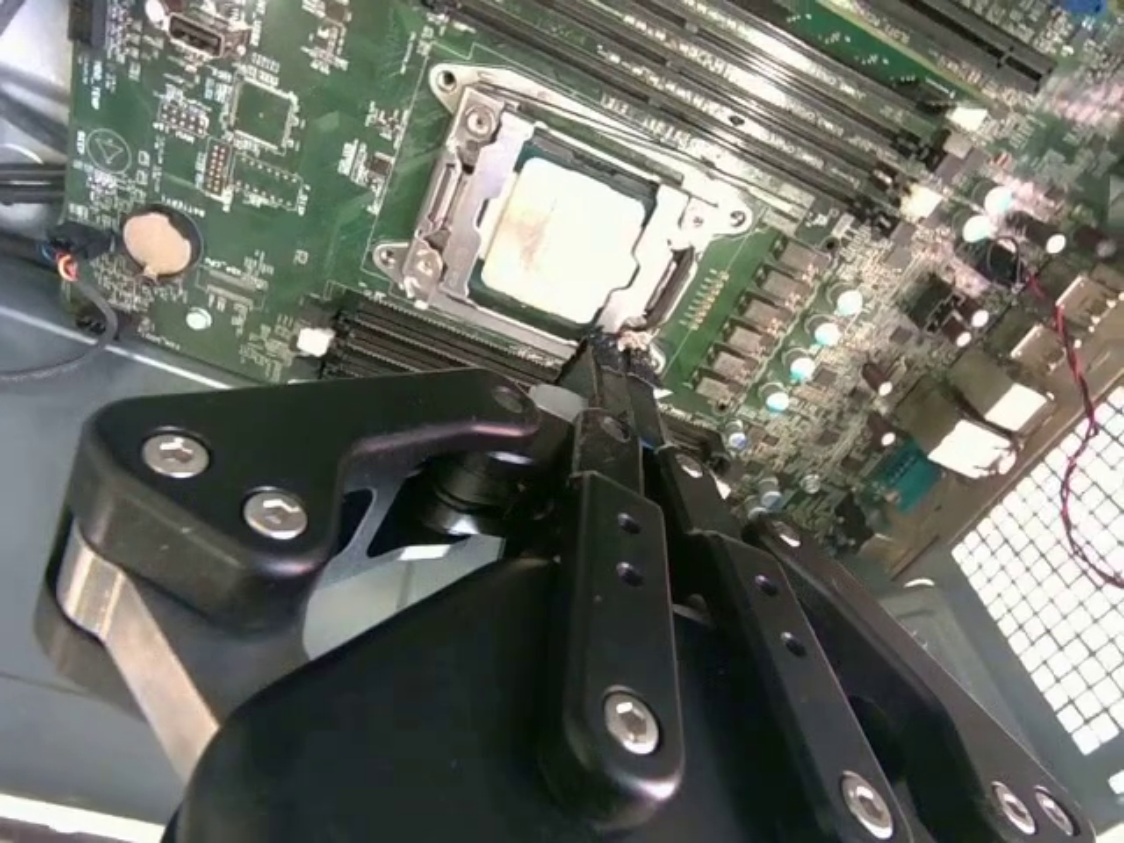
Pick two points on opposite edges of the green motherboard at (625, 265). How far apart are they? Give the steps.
Physical size ≈ 32.0 cm
Edge pixels: (90, 265), (1112, 265)
Size in pixels = 1112 - 90 = 1022 px
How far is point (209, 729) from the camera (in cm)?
6.0
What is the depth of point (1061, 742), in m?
0.18
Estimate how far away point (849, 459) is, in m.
0.26
